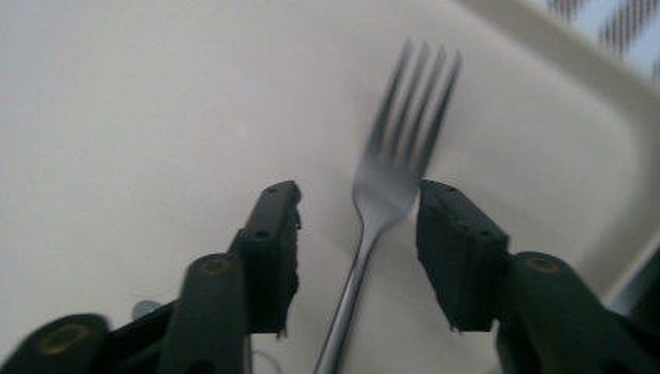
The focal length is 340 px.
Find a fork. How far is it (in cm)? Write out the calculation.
Location: (399, 144)
Opposite edges: (354, 202), (401, 218)
Apparent span = √((401 - 354)² + (218 - 202)²) = 50 px
Real span ≈ 1.9 cm
Depth = focal length · real span / apparent span = 340 · 1.9 / 50 = 12.9 cm
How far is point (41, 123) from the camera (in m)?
0.15
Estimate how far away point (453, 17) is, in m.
0.13
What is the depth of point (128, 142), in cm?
14.4
